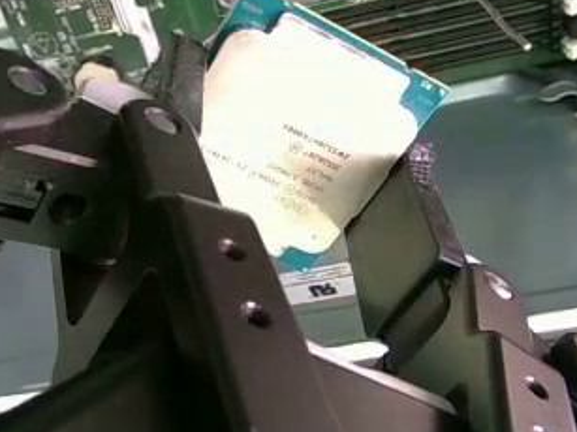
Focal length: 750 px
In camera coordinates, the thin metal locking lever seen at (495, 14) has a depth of 0.31m.
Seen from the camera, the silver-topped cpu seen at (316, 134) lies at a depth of 0.15m.
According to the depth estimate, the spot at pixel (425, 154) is 0.15m from the camera.
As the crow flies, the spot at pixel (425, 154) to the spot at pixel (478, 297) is 0.04m.
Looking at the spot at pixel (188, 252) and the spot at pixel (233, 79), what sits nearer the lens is the spot at pixel (188, 252).
